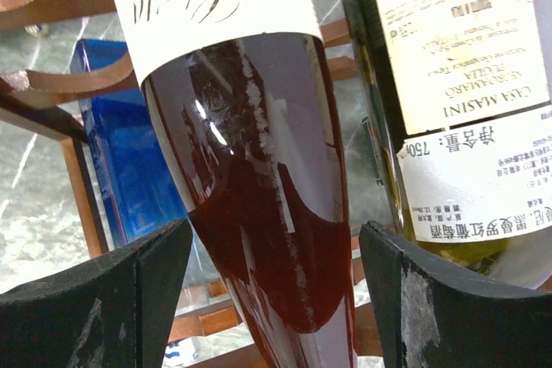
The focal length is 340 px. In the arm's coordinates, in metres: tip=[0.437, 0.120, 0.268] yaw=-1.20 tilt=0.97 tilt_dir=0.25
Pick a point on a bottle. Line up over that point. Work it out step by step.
Bottle: pixel (450, 57)
Where the gripper would land: (274, 226)
Error right in the picture ≈ 0.061 m
Error up in the picture ≈ 0.063 m
Picture right, in the arm's axes = (cos(yaw), sin(yaw)) = (cos(-1.20), sin(-1.20)) = (0.362, -0.932)
Picture up, in the arm's axes = (-sin(yaw), cos(yaw)) = (0.932, 0.362)
Move = error right * picture right + error up * picture up = 0.061 * (0.362, -0.932) + 0.063 * (0.932, 0.362) = (0.081, -0.034) m
New position = tip + move = (0.437, 0.120) + (0.081, -0.034) = (0.518, 0.086) m
Distance to move = sqrt(0.081^2 + (-0.034)^2) = 0.088 m
Lined up before the move (within 0.02 m)? 0.088 >= 0.02, so no
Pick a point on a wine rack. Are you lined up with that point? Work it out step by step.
Wine rack: pixel (19, 96)
Where the gripper would land: (274, 226)
Error right in the picture ≈ -0.172 m
Error up in the picture ≈ 0.090 m
Picture right, in the arm's axes = (cos(yaw), sin(yaw)) = (cos(-1.20), sin(-1.20)) = (0.362, -0.932)
Picture up, in the arm's axes = (-sin(yaw), cos(yaw)) = (0.932, 0.362)
Move = error right * picture right + error up * picture up = -0.172 * (0.362, -0.932) + 0.090 * (0.932, 0.362) = (0.022, 0.193) m
New position = tip + move = (0.437, 0.120) + (0.022, 0.193) = (0.459, 0.313) m
Distance to move = sqrt(0.022^2 + 0.193^2) = 0.194 m
Lined up (within 0.02 m)? 0.194 >= 0.02, so no
